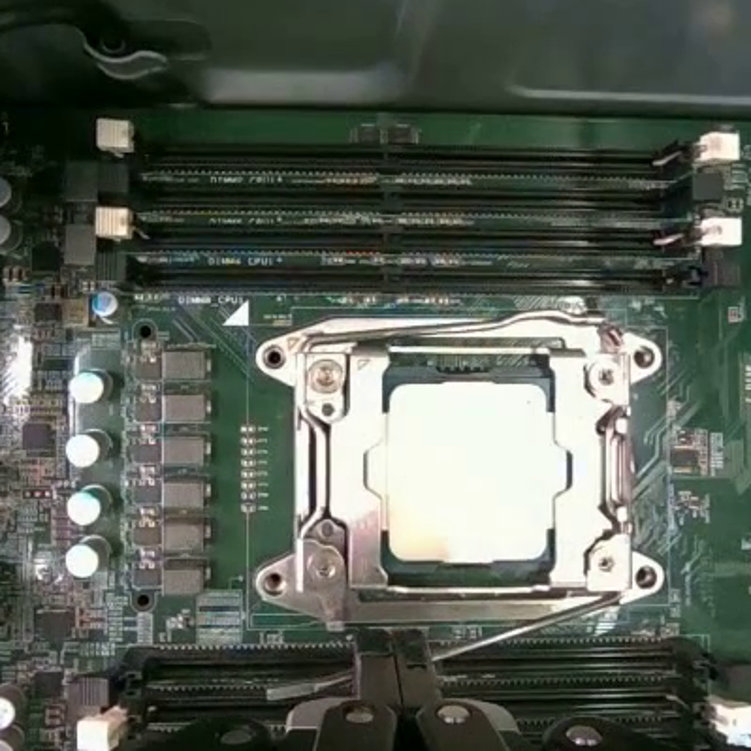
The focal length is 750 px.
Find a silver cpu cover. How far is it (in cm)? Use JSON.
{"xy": [499, 467], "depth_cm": 18.0}
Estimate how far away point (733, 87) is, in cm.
18.1
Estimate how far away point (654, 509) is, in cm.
19.0
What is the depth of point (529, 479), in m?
0.181
